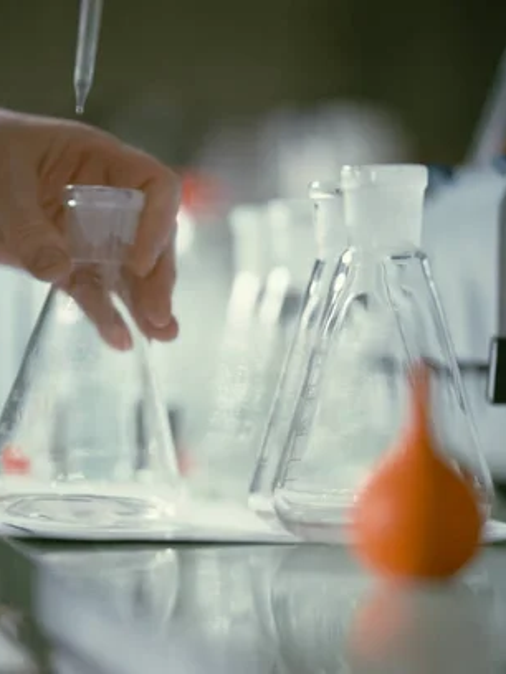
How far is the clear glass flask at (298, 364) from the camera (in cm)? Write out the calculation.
Endpoints: (336, 181), (266, 514)
Actual size ≈ 14.2 cm
Size in the image = √((336 − 266)² + (514 − 181)²) = 340 px
Focal length ≈ 2320 px
Distance = focal length × actual size ÷ size in the image = 2320 × 14.2 ÷ 340 = 96.9 cm
